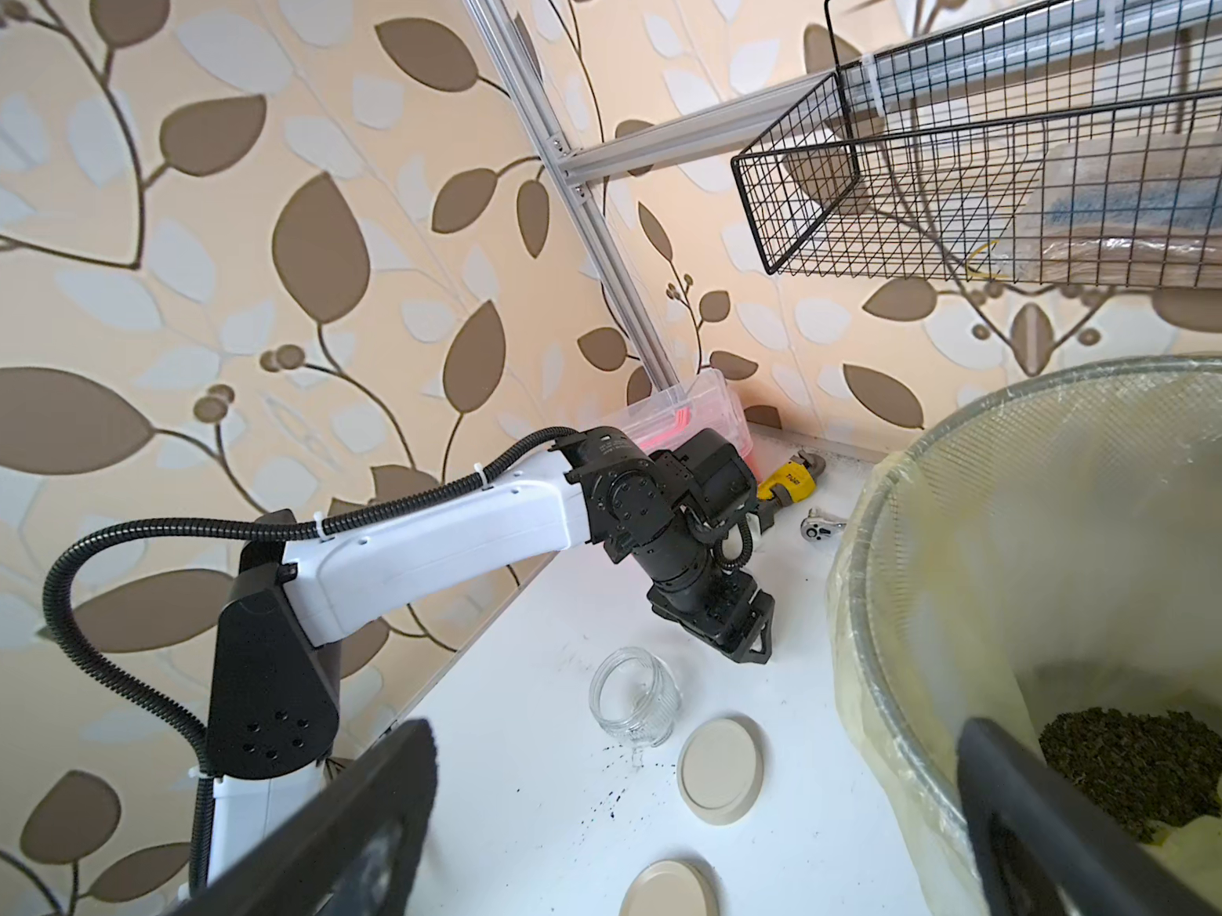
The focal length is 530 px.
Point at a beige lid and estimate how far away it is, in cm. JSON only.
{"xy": [722, 758], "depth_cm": 50.3}
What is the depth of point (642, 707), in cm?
53.5
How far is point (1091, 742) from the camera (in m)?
0.388
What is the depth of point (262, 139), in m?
0.580
